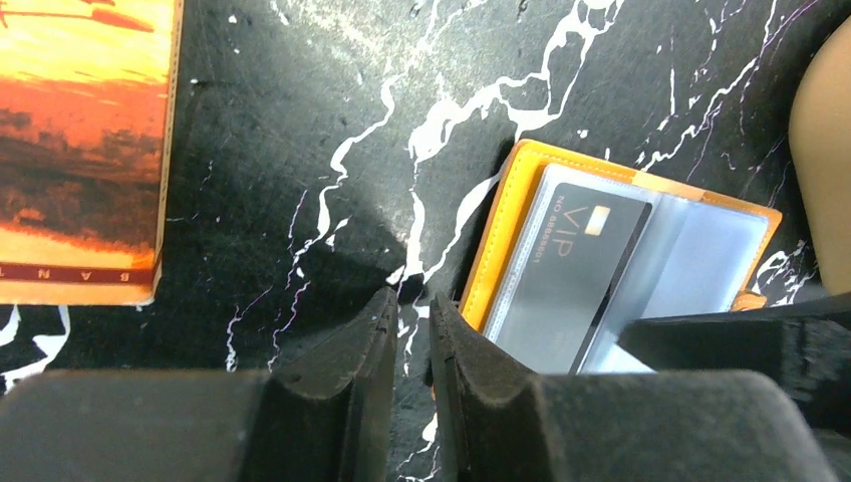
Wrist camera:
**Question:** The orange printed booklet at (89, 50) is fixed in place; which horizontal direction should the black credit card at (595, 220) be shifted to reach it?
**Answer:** Left.

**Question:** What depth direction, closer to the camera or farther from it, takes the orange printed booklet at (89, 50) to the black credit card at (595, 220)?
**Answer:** Farther.

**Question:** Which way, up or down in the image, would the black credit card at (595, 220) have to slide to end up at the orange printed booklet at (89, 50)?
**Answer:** Up.

